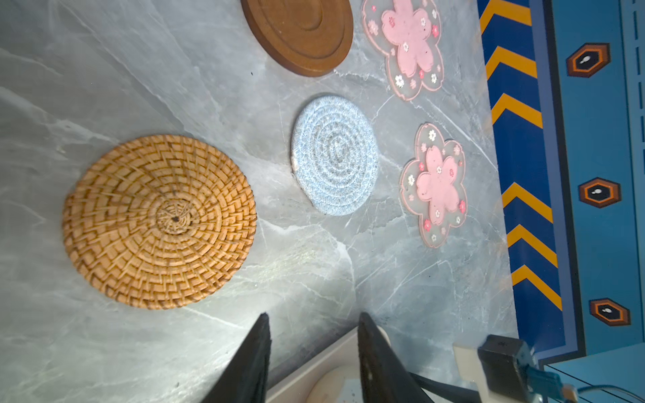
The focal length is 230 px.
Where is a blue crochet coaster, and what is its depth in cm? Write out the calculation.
Position in the image: (334, 148)
Endpoints: (330, 214), (339, 96)
Span in the image = √((339 - 330)² + (214 - 96)²) = 118 px
Actual span ≈ 10.9 cm
Depth = focal length · actual span / span in the image = 230 · 10.9 / 118 = 21.2 cm
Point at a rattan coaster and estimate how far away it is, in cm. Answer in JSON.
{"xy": [160, 212], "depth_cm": 14.7}
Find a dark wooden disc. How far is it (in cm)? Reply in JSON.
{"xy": [303, 31], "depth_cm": 20.1}
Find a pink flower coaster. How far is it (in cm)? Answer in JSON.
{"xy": [433, 192], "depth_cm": 30.8}
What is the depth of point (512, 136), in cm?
44.3
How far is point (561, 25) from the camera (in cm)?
36.2
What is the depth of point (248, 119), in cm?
18.2
